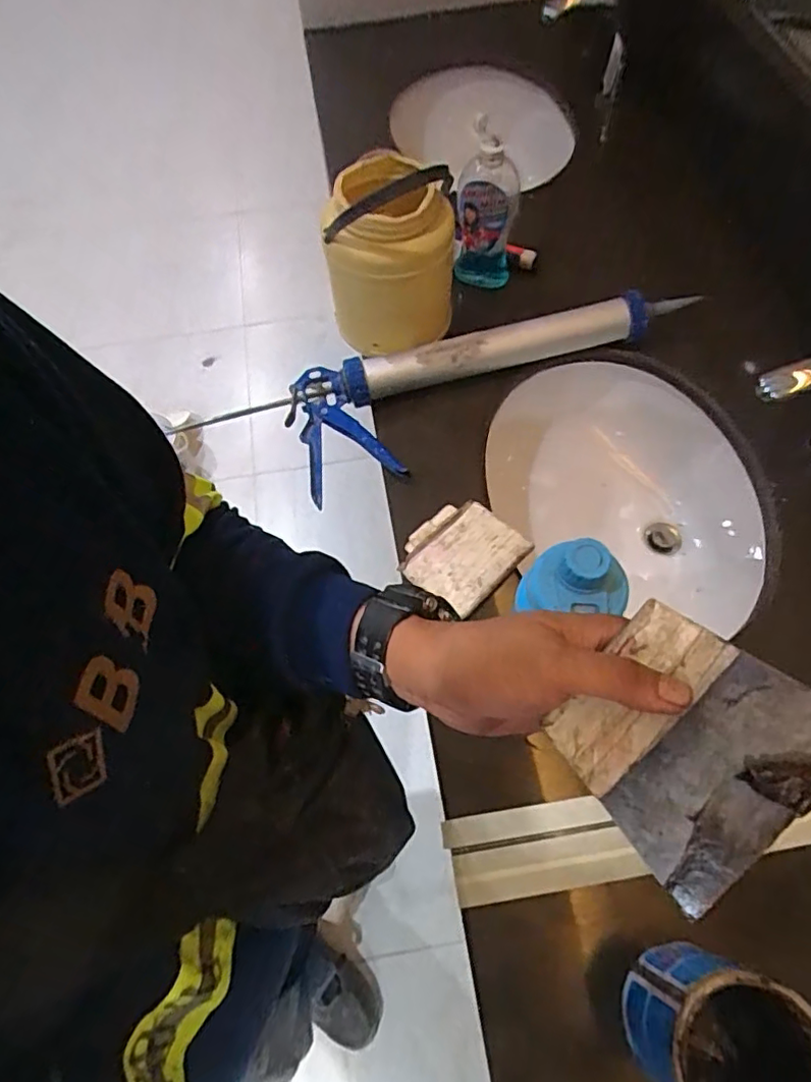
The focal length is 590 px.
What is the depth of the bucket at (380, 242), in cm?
73.0
